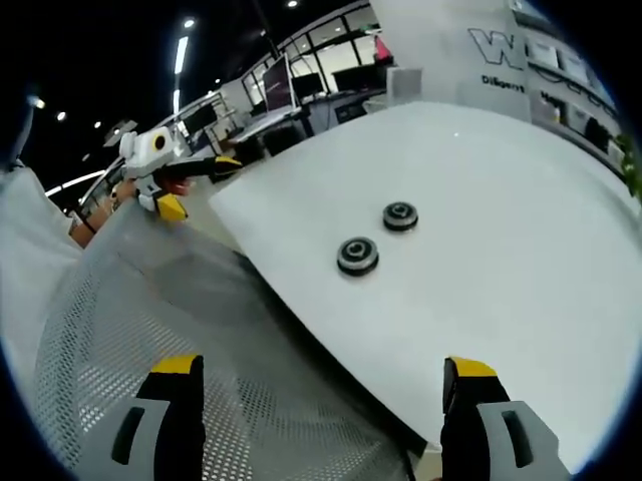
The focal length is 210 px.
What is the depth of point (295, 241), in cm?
28.2
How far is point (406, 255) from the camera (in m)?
0.212
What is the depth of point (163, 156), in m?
0.225
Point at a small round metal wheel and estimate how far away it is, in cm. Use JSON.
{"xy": [357, 258], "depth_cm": 20.5}
